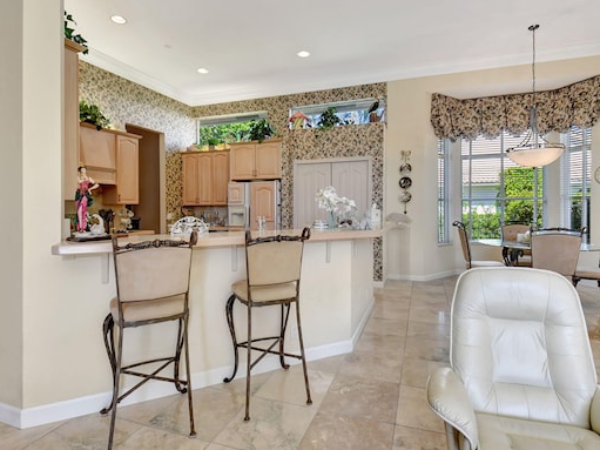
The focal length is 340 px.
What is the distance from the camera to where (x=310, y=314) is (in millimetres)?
2885

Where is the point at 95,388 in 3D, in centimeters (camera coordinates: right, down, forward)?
(-130, 104, 217)

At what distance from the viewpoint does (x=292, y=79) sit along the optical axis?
6.06 metres

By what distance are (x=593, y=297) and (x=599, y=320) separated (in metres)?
1.18

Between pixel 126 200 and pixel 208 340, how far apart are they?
3439 millimetres

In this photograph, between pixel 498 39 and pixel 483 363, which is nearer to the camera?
pixel 483 363

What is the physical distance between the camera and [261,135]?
6.14 m

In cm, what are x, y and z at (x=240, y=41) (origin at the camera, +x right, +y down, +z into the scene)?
(-84, -258, 470)

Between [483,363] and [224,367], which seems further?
[224,367]

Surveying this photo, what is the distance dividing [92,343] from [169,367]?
0.53 metres

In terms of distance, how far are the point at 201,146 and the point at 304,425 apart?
5793 millimetres

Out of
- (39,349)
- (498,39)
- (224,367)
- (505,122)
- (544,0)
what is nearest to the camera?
(39,349)

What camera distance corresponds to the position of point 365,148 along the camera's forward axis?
5.64 m

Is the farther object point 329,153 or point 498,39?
point 329,153

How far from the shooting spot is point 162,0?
374 centimetres

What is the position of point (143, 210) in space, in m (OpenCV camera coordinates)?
(-2.97, -0.27, 6.42)

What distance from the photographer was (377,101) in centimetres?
583

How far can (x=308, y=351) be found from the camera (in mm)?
2850

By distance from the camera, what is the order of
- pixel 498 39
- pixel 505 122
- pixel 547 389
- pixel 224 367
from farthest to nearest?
pixel 505 122 → pixel 498 39 → pixel 224 367 → pixel 547 389

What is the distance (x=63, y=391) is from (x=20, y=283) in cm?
71

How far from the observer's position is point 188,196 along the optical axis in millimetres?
6684

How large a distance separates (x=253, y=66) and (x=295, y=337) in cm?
452

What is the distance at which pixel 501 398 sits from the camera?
1482mm
